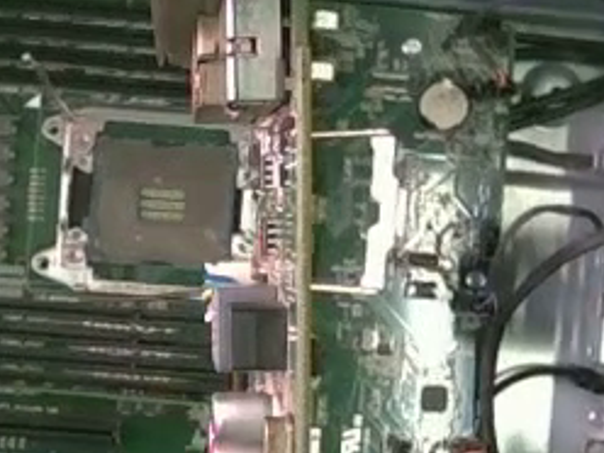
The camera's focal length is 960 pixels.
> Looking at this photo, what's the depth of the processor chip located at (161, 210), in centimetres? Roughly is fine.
39 cm or so.
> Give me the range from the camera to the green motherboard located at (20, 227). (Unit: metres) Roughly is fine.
It's 0.39 m away.
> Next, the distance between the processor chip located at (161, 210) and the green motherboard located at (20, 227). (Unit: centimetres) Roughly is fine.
Looks like 6 cm.
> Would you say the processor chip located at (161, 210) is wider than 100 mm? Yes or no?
No
